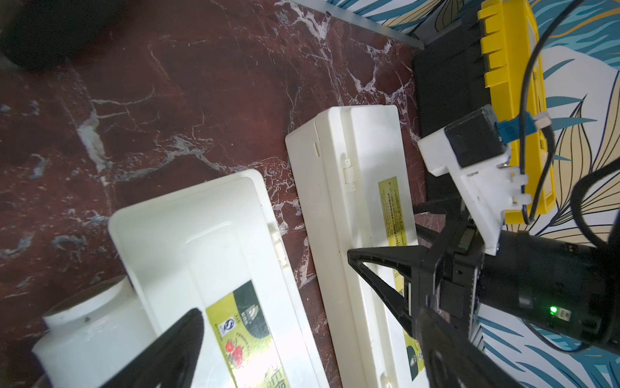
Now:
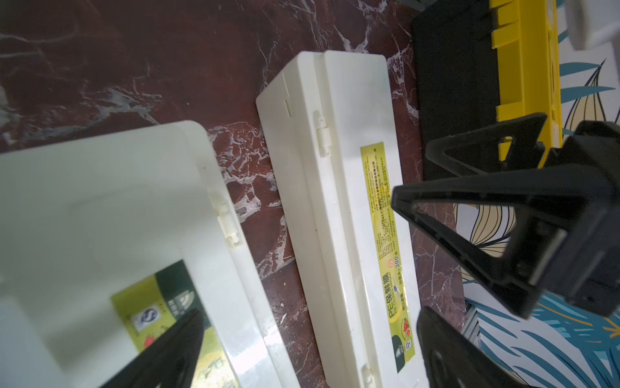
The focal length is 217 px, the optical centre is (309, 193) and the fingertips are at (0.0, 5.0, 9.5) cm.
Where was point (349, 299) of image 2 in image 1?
[369, 313]
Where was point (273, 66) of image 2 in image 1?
[298, 108]
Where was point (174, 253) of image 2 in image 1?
[245, 275]
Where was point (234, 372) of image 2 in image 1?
[285, 373]
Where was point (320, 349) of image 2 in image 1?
[338, 360]
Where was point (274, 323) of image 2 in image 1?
[310, 333]
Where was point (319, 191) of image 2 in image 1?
[344, 220]
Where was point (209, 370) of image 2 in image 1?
[268, 371]
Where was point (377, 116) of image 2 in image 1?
[392, 155]
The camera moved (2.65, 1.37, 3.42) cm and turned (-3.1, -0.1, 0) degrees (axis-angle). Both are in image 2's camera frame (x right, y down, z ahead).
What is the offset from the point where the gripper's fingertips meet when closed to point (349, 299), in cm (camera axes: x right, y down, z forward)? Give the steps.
Same point in image 1: (369, 313)
Lens distortion: small
With the camera's turn undone = (369, 313) rotated by (3.1, 0.1, 0) degrees = (368, 298)
Parallax in x = 368 - 349 = 19 px
Pixels from centre = 368 - 309 = 59 px
Depth = (focal length × move right - pixels from centre × move ahead) / parallax = (217 × 2.65 - 59 × 3.42) / 19 = (575.05 - 201.78) / 19 = 373.27 / 19 = 19.6 cm
Right of the camera ≈ 3.7 cm
Down from the camera ≈ 8.9 cm
Offset = (right, down, depth) - fingertips = (3.7, 8.9, 19.6) - (0.0, 5.0, 9.5) = (3.7, 3.9, 10.1) cm
Would the fingertips close on that exact spot? no
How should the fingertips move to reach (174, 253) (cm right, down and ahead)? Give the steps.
Same point in image 1: (245, 275)
Lens distortion: small
With the camera's turn undone = (245, 275) rotated by (3.1, 0.1, 0) degrees = (247, 262)
Parallax in x = 247 - 174 = 73 px
Pixels from centre = 247 - 309 = -62 px
Depth = (focal length × move right - pixels from centre × move ahead) / parallax = (217 × 2.65 - (-62) × 3.42) / 73 = (575.05 - (-212.04)) / 73 = 787.09 / 73 = 10.8 cm
Right of the camera ≈ -6.7 cm
Down from the camera ≈ 2.8 cm
Offset = (right, down, depth) - fingertips = (-6.7, 2.8, 10.8) - (0.0, 5.0, 9.5) = (-6.7, -2.2, 1.3) cm
Would the fingertips close on that exact spot? no
